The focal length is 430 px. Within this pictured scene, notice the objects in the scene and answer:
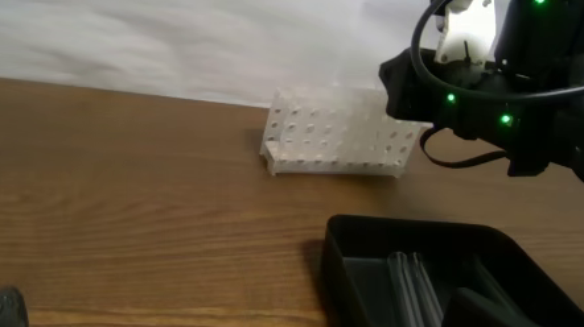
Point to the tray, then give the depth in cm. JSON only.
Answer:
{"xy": [346, 302], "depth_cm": 33.4}

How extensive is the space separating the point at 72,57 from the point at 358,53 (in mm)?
411

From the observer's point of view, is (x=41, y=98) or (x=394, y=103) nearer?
(x=394, y=103)

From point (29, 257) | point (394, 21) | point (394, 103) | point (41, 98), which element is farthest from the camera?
point (394, 21)

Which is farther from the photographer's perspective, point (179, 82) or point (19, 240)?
point (179, 82)

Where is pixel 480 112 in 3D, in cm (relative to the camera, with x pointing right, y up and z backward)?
(14.6, 4.0, -35.9)

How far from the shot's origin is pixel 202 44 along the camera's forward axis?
58.3 centimetres

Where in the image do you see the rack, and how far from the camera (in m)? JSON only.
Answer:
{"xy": [340, 136], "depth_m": 0.509}

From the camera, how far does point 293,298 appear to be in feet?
1.149

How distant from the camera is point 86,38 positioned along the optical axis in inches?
21.12

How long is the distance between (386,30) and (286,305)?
1.491ft

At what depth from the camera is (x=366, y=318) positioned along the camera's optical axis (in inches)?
12.00

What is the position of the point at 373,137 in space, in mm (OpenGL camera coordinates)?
(93, 30, -521)

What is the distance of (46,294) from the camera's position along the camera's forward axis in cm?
28.4

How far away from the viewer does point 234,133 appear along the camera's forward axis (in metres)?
0.567

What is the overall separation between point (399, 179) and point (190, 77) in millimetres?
318

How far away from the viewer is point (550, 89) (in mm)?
325

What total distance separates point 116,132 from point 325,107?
0.816 ft

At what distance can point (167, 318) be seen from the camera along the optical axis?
0.980ft
